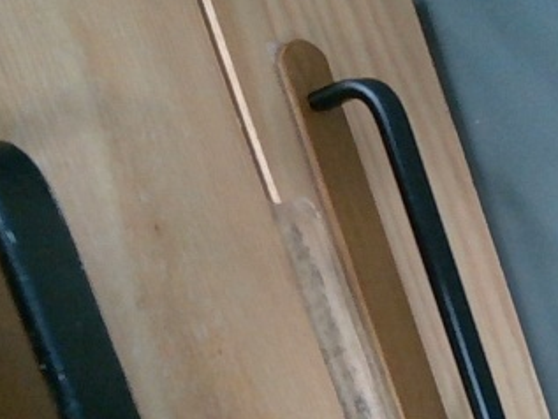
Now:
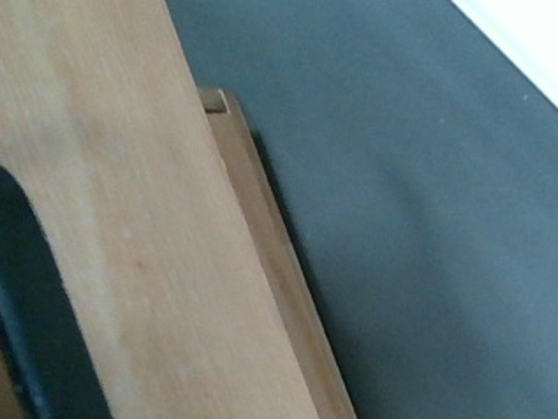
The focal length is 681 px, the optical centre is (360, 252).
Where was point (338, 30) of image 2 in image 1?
out of view
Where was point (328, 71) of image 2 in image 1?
out of view
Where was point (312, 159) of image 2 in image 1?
[491, 27]
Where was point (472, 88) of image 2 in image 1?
out of view
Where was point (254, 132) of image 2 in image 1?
out of view
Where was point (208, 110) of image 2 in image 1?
out of view
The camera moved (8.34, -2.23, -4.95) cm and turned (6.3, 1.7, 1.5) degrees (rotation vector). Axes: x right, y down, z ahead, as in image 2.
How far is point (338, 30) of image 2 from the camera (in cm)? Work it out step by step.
Match in image 1: out of view, so can't triangulate
Estimated depth ≈ 38.6 cm
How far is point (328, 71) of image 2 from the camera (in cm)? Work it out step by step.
Match in image 1: out of view, so can't triangulate
Estimated depth ≈ 39.4 cm
